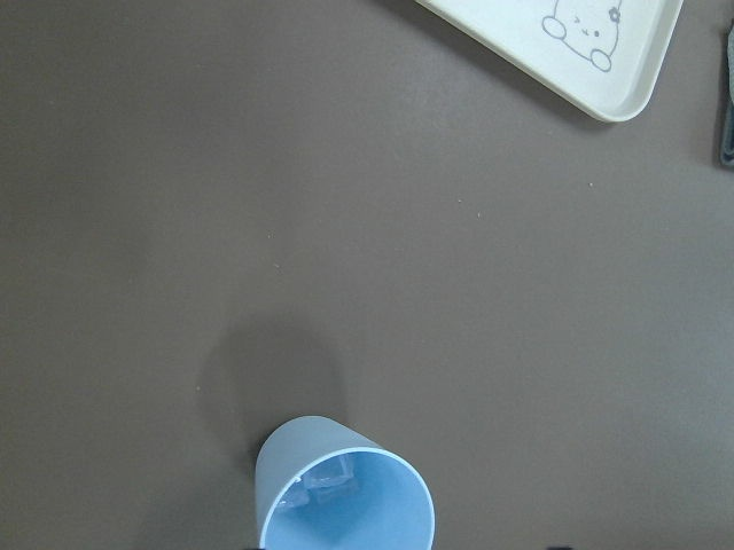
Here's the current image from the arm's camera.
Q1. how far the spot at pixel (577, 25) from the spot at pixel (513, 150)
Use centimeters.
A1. 10 centimeters.

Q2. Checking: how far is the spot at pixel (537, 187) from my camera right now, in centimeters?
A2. 34 centimeters.

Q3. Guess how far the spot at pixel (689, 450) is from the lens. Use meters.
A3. 0.40 meters.

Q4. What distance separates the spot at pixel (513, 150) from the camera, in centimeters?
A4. 34 centimeters.

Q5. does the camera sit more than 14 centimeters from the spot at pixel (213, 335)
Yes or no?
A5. Yes.

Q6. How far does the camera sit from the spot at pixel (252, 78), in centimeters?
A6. 28 centimeters.

